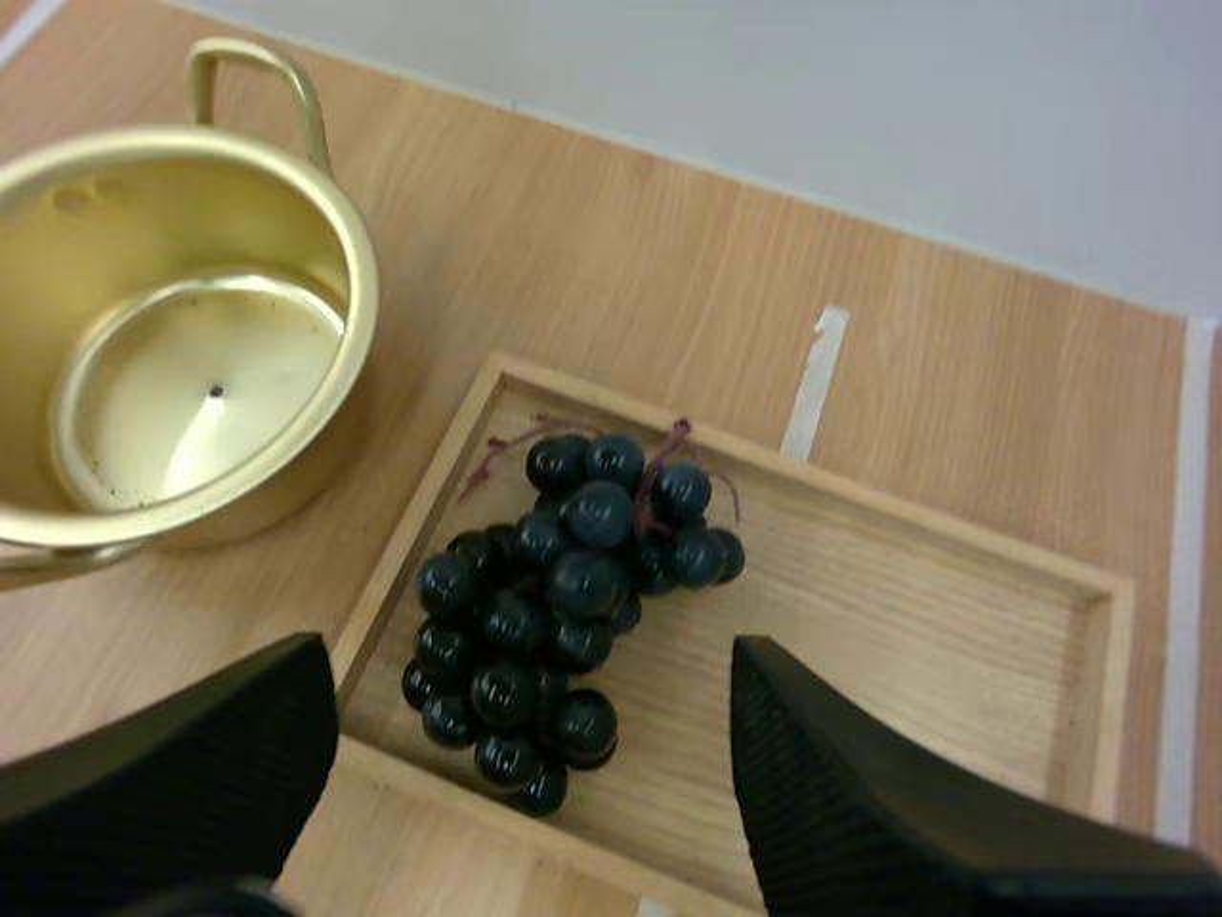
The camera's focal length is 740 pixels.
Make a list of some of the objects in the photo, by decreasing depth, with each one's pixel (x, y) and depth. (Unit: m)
1. gold metal pot: [188, 312], 0.323 m
2. wooden tray: [1003, 658], 0.274 m
3. black grape bunch: [527, 608], 0.230 m

